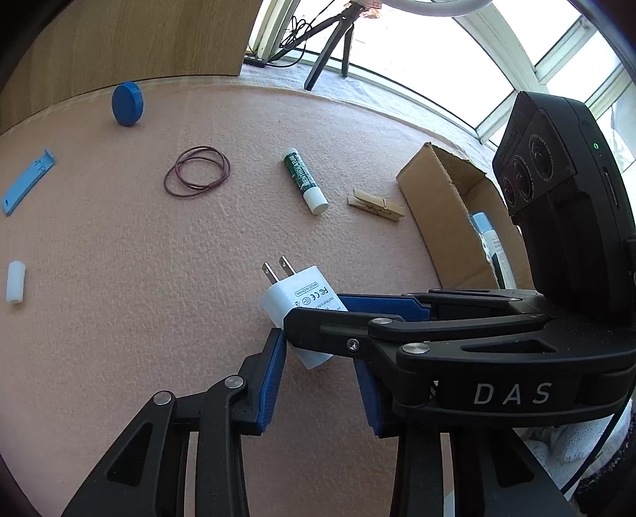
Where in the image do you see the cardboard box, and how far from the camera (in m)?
[449,215], 0.207 m

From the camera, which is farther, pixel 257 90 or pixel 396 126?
pixel 396 126

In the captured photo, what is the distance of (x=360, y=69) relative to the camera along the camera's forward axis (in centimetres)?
44.8

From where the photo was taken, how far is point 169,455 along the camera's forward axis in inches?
1.67

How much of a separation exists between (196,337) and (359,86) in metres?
0.554

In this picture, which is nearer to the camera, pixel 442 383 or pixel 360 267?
pixel 442 383

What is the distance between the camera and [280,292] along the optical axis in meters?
0.121

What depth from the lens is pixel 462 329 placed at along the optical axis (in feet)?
0.218

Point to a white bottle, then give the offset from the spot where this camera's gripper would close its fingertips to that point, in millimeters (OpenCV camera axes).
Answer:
(491,243), offset (227, -72, 132)

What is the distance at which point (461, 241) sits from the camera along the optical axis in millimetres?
198

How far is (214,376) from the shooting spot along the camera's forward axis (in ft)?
0.401

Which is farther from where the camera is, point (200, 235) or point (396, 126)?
point (396, 126)

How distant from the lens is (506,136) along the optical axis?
8.1cm

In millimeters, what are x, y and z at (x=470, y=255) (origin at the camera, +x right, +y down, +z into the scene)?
(136, -14, 190)

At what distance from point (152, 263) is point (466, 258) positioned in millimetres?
251

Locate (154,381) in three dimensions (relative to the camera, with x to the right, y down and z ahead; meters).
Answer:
(-0.094, 0.063, 0.105)

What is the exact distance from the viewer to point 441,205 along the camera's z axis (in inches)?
8.47

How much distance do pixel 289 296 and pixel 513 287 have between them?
0.994 ft

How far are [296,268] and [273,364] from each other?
0.306 feet
